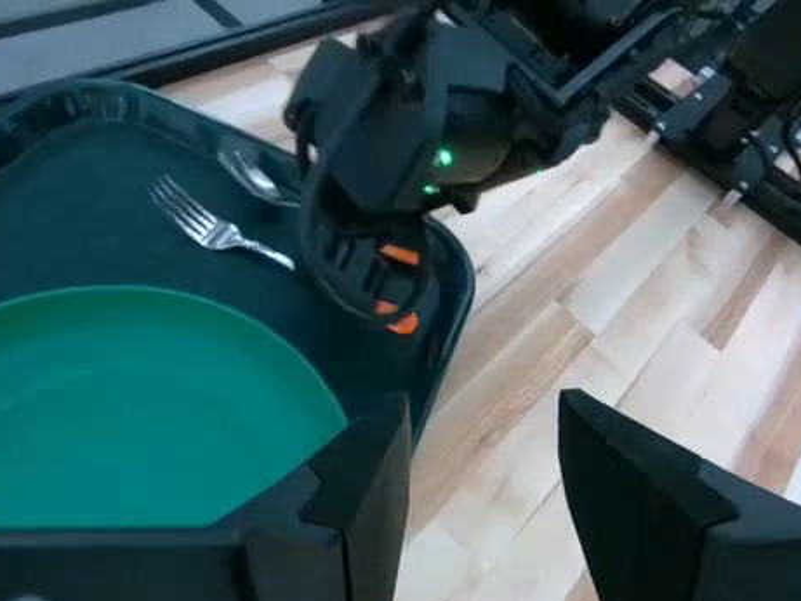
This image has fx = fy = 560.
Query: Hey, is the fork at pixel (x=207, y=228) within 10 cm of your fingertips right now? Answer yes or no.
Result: No
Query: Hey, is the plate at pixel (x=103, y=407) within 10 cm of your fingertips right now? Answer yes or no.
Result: No
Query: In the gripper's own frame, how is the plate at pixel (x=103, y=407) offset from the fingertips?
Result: Left 18.8 cm, down 9.3 cm and forward 17.1 cm
